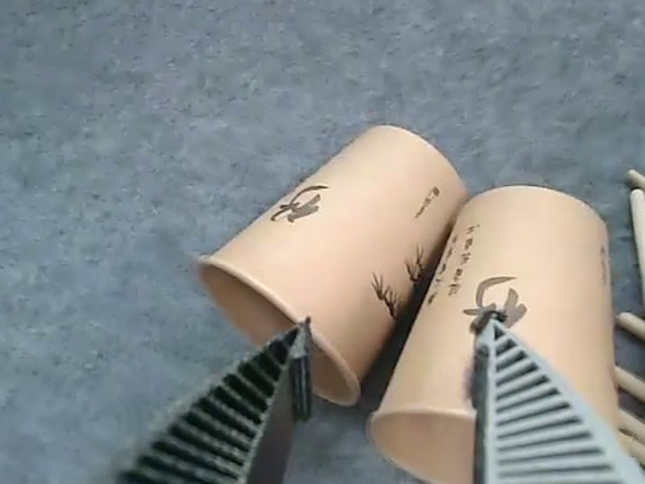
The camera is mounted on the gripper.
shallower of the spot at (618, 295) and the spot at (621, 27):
The spot at (618, 295)
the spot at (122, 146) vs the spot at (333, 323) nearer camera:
The spot at (333, 323)
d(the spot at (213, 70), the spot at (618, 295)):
9.9 inches
